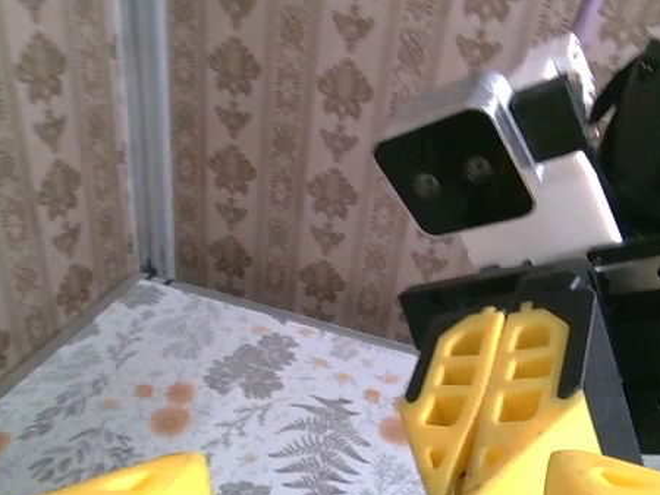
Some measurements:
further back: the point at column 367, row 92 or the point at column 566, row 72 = point at column 367, row 92
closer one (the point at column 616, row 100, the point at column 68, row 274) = point at column 616, row 100
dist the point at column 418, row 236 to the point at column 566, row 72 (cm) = 57.3
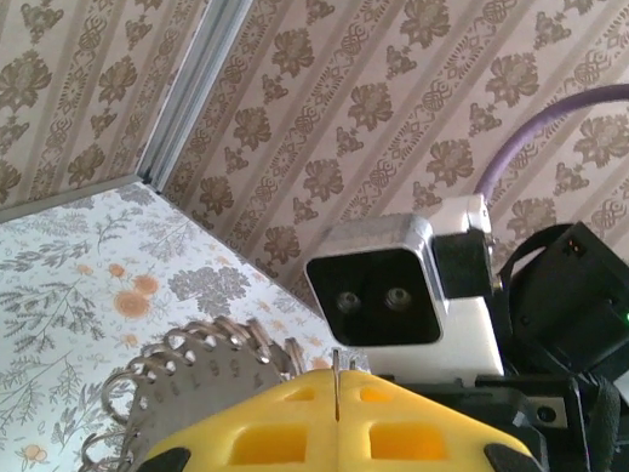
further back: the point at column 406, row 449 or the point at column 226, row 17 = point at column 226, row 17
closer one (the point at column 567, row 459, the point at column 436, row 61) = point at column 567, row 459
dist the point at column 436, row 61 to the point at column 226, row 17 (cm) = 31.6
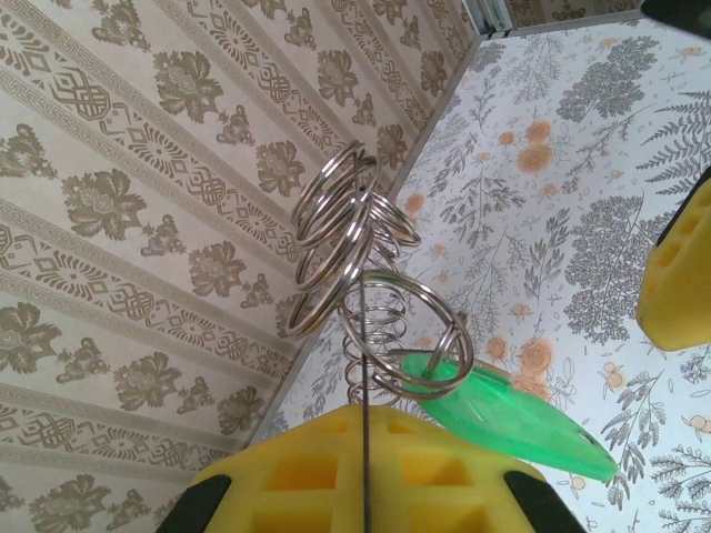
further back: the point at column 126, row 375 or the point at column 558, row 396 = point at column 126, row 375
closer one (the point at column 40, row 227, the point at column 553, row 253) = point at column 40, row 227
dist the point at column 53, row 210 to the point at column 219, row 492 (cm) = 40.9
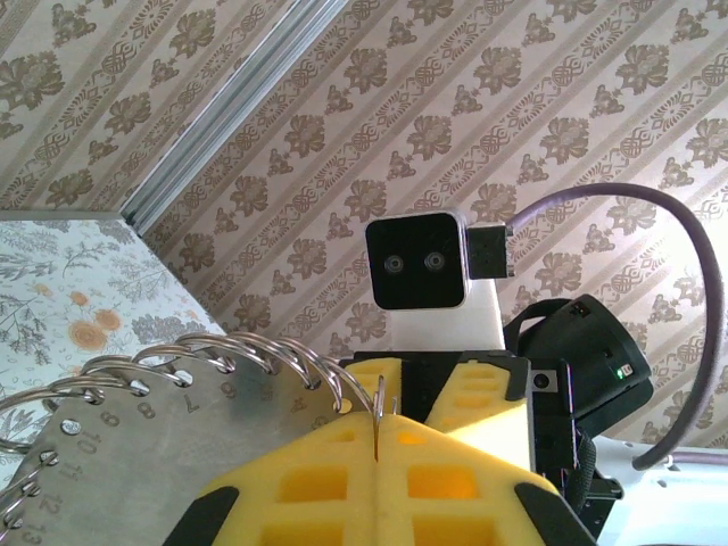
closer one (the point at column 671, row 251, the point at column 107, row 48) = point at column 107, row 48
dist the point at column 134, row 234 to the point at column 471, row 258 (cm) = 64.1
